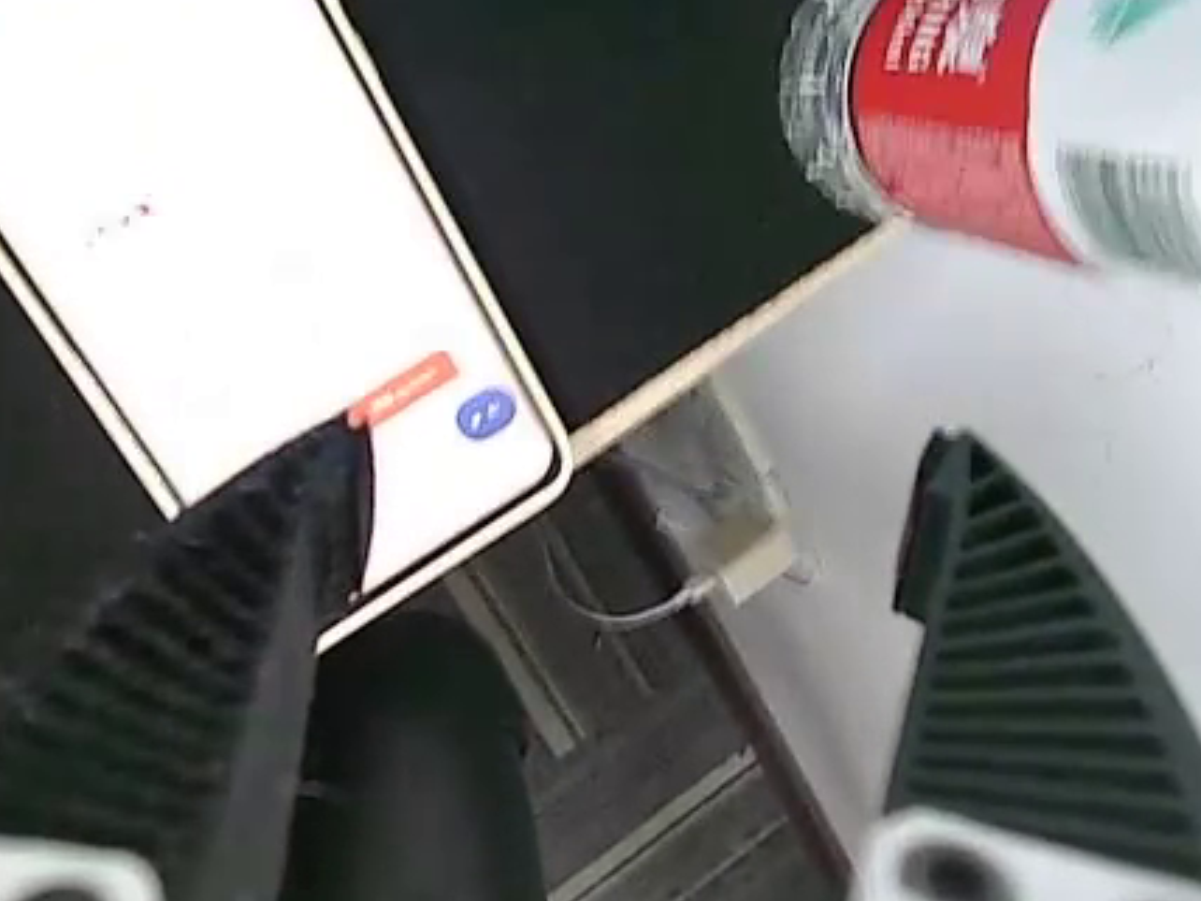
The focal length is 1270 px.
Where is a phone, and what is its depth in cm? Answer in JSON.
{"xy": [166, 169], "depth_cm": 23.5}
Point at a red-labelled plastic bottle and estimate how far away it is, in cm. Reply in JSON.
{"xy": [1090, 96], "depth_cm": 19.0}
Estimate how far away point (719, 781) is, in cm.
130.5
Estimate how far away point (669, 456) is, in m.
0.94
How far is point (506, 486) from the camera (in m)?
0.27
